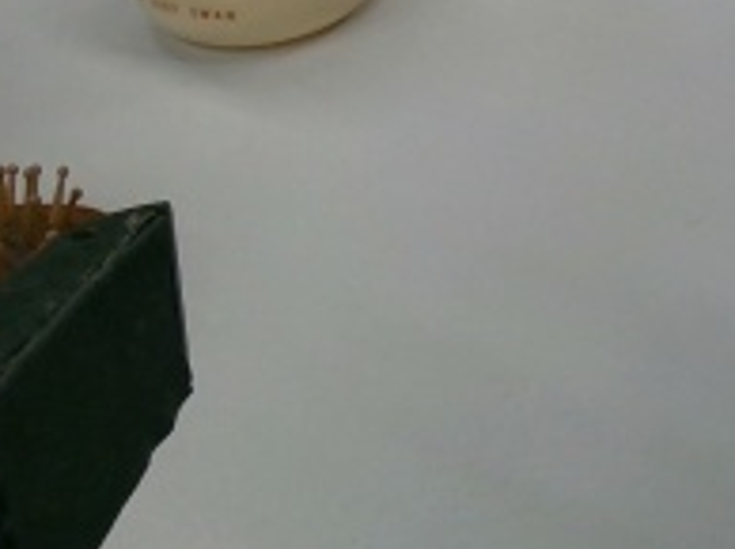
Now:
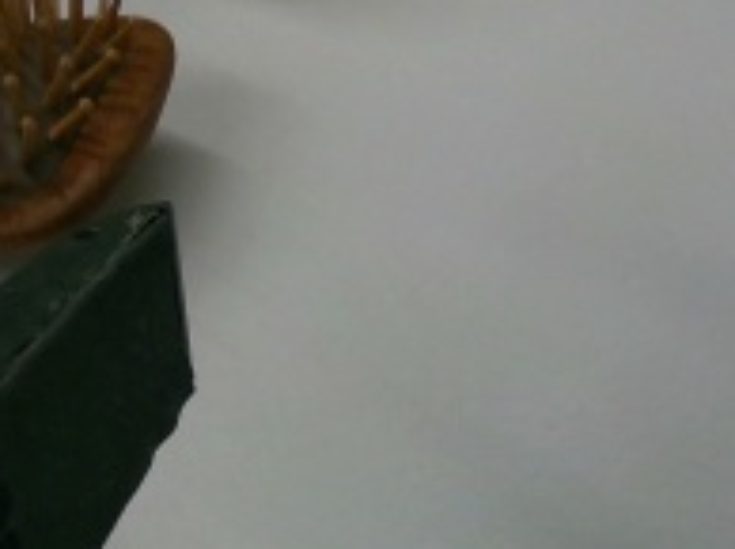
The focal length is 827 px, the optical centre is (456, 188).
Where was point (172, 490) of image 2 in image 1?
out of view
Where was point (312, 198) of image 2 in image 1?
[256, 283]
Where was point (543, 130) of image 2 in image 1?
[478, 209]
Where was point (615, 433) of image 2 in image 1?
[544, 505]
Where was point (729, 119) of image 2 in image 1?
[653, 193]
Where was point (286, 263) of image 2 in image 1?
[229, 348]
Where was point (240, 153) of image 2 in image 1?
[187, 240]
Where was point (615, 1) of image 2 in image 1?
[547, 81]
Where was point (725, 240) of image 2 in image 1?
[649, 311]
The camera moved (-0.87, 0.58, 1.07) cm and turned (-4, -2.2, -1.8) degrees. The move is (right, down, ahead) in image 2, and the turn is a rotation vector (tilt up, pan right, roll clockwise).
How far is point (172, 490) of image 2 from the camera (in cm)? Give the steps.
In image 1: out of view, so can't triangulate
Depth by eye ≈ 16.2 cm
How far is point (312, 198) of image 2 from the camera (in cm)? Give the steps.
In image 1: (256, 283)
Lens distortion: small
Corrected for the turn = (256, 283) rotated by (4, 2.2, 1.8) degrees = (288, 219)
Parallax in x = 288 − 312 = -24 px
Pixels from centre = 288 − 456 = -168 px
Depth = (focal length × move right − pixels from centre × move ahead) ÷ parallax = (827 × (-0.87) − (-168) × 1.07) ÷ (-24) = (-719.49 − (-179.76)) ÷ (-24) = -539.73 ÷ (-24) = 22.5 cm
